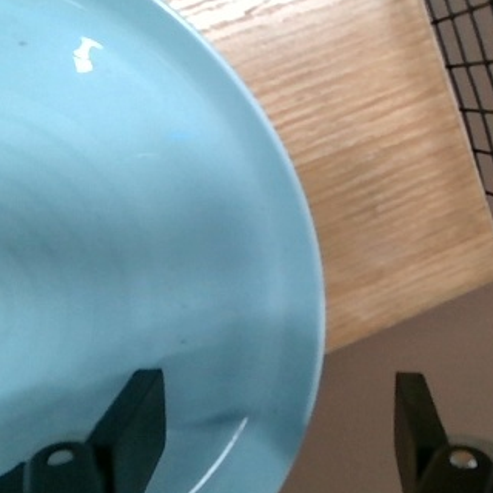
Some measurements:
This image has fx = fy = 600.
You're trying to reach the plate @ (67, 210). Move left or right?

left

